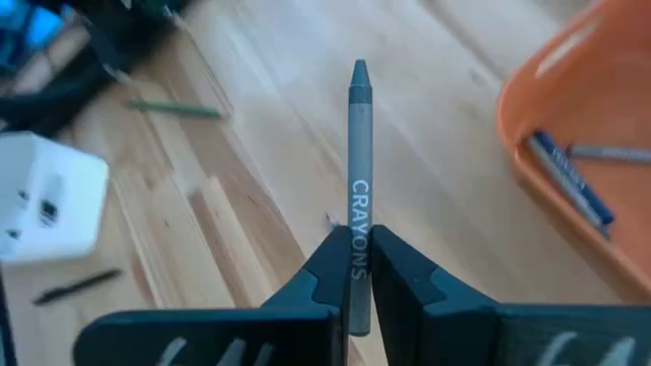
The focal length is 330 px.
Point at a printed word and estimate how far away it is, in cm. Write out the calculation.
Pixel: (358, 236)
Endpoints: (359, 180), (359, 278)
Size in pixels = 278 - 180 = 98 px
True size: about 2.9 cm
Depth = focal length * true size / size in pixels = 330 * 2.9 / 98 = 9.8 cm
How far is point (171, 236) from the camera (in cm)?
35.8
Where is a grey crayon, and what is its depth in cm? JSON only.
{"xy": [358, 174], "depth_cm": 9.7}
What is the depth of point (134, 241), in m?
0.38
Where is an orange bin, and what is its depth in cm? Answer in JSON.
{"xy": [538, 112], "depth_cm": 24.8}
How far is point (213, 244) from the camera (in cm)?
33.7
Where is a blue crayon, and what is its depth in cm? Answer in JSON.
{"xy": [572, 178], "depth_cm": 23.4}
